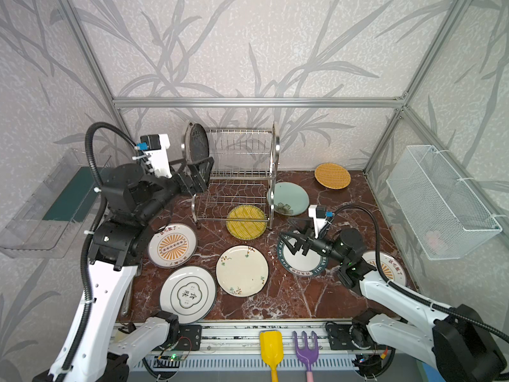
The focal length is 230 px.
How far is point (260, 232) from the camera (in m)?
0.988
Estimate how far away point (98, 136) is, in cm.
92.3
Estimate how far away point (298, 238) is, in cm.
65.8
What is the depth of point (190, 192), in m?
0.500
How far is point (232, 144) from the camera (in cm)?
115.4
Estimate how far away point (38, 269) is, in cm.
65.3
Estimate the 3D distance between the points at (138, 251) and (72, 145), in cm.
59.3
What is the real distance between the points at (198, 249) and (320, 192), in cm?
64.8
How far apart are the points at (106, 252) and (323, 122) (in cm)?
99.3
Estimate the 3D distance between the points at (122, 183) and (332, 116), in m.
0.951
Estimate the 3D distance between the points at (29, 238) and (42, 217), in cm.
6.4
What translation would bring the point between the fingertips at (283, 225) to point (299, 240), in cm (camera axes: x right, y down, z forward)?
3.1, 3.0, -8.8
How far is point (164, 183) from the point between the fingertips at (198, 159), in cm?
12.2
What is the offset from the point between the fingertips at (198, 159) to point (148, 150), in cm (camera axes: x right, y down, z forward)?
-7.9, -0.4, -10.7
